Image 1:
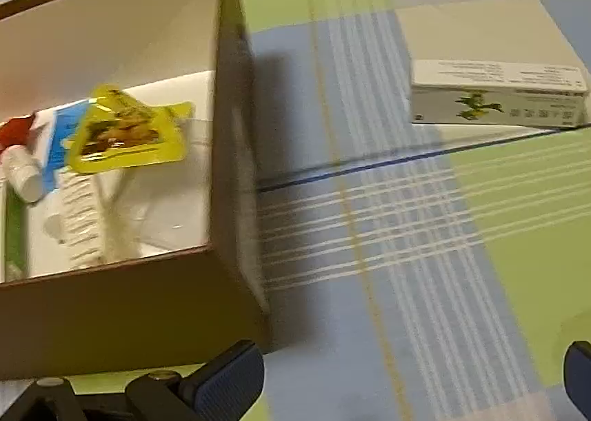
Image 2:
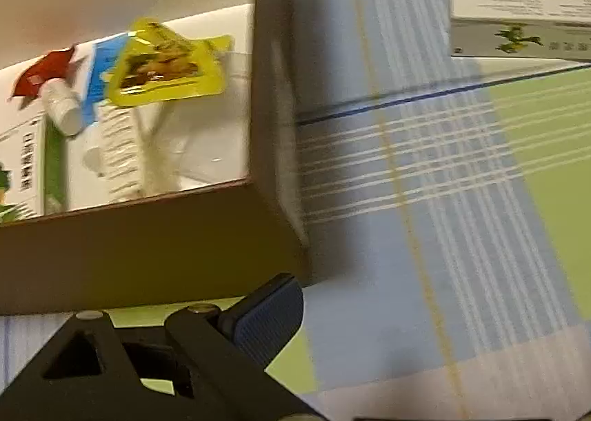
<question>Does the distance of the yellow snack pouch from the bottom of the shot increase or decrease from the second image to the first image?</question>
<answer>decrease</answer>
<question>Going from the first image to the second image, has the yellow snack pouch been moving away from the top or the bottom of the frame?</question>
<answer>the bottom</answer>
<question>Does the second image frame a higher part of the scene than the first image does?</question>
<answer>no</answer>
